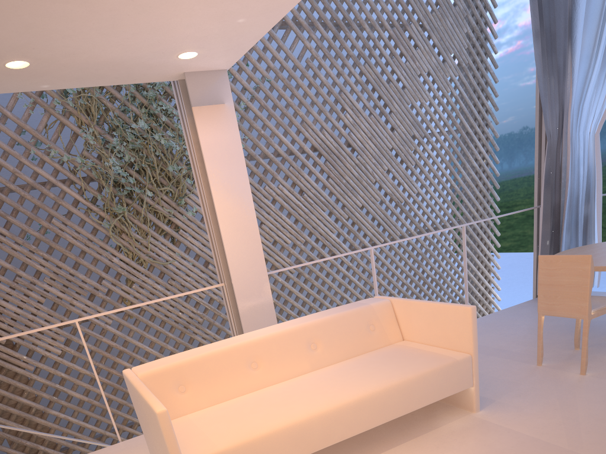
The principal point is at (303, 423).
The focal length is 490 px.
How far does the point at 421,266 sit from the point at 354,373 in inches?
135

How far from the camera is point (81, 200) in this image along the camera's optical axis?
9.37 ft

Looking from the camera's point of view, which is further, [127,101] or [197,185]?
[127,101]

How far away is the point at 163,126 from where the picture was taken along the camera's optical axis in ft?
10.0

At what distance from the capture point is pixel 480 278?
504 cm

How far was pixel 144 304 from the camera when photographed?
1.81m

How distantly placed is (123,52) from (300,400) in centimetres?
106

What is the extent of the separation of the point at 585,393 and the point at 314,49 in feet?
10.7

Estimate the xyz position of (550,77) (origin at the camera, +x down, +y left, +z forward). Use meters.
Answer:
(-1.61, -1.15, 2.27)

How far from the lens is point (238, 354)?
154 centimetres

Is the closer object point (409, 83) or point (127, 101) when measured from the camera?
point (127, 101)

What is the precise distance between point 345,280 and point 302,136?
1484mm

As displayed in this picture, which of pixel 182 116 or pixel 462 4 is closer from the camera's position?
pixel 182 116

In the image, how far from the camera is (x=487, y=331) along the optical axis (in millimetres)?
2375

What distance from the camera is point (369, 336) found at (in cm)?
172

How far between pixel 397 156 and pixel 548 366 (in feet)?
10.1

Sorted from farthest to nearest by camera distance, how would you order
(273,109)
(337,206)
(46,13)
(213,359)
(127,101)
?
1. (337,206)
2. (273,109)
3. (127,101)
4. (213,359)
5. (46,13)

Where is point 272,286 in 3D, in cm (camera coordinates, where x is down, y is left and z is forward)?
(-103, 23, 369)

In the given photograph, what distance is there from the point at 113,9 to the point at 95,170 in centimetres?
205

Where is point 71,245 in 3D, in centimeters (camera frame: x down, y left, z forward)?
(-107, 140, 293)

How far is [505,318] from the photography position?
2.51 meters

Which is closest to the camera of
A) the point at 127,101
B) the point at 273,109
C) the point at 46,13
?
the point at 46,13

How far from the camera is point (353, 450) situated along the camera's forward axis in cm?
151
